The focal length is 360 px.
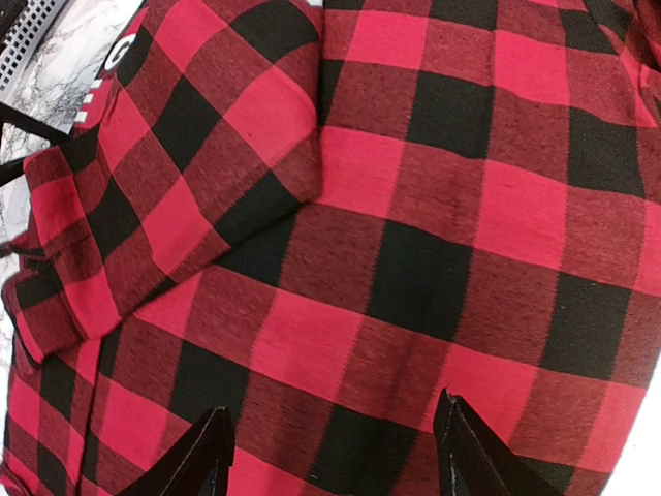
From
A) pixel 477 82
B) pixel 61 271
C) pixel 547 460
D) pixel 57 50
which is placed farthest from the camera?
pixel 57 50

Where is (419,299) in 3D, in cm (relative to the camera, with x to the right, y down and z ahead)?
(4.0, 2.2, 14.0)

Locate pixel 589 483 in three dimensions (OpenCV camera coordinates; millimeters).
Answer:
(121, 107, 103)

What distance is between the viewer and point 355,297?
147 millimetres

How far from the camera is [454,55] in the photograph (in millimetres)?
157

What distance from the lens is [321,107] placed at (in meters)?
0.169

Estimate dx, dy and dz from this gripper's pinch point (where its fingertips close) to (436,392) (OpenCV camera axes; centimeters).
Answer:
(4.5, 0.7, 3.7)

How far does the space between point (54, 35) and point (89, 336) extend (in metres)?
0.376

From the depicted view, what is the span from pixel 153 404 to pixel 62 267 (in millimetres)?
97

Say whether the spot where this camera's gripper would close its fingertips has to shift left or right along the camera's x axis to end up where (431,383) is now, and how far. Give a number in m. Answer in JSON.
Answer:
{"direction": "right", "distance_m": 0.043}

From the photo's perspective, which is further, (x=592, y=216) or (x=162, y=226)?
(x=162, y=226)

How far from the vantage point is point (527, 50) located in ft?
0.480

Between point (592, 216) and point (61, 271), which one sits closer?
point (592, 216)

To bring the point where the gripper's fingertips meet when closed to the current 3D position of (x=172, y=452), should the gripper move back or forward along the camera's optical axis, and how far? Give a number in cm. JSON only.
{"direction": "back", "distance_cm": 2.6}

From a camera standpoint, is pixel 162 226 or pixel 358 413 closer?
pixel 358 413

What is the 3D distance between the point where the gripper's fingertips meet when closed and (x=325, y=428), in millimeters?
50

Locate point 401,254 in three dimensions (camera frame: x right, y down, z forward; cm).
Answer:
(3.3, 0.4, 14.4)

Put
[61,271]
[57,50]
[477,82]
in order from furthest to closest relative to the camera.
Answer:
1. [57,50]
2. [61,271]
3. [477,82]

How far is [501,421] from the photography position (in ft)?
0.397

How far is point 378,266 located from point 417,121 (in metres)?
0.070

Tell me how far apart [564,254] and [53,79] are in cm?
43.6

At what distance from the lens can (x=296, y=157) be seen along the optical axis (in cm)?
15.0

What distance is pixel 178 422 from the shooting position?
0.155m

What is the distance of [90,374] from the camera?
6.78 inches

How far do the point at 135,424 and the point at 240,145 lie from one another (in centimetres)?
15.6

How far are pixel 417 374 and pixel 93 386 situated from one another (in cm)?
18.1

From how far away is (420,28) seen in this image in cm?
16.4
